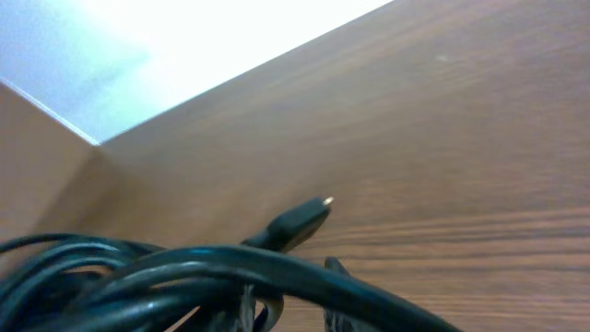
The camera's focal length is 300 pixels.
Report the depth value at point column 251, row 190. 35.2 centimeters.
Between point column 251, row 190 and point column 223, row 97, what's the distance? 30.5 centimeters.
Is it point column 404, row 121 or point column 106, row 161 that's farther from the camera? Point column 106, row 161.
